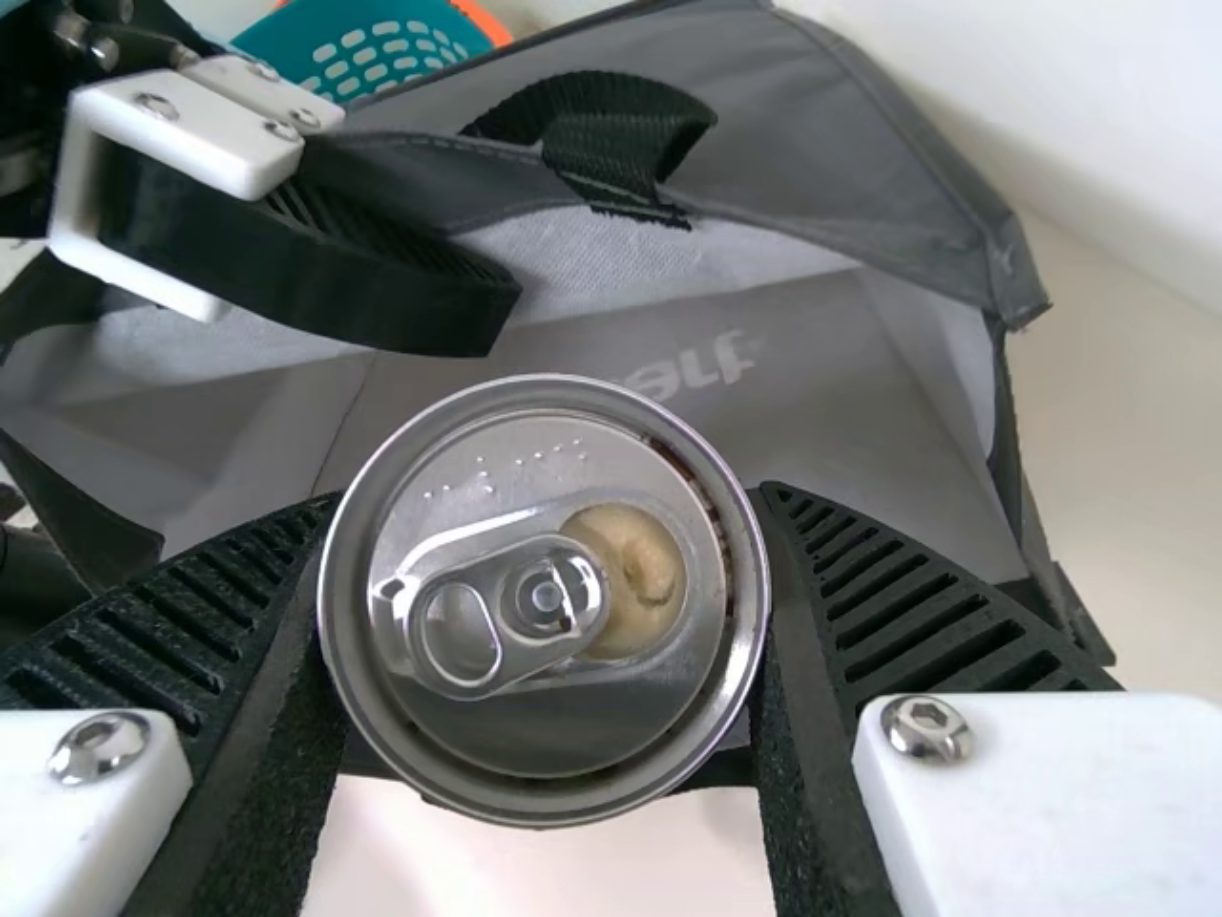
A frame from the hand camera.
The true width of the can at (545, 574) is 5.5 cm.
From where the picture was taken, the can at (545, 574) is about 9.2 cm away.
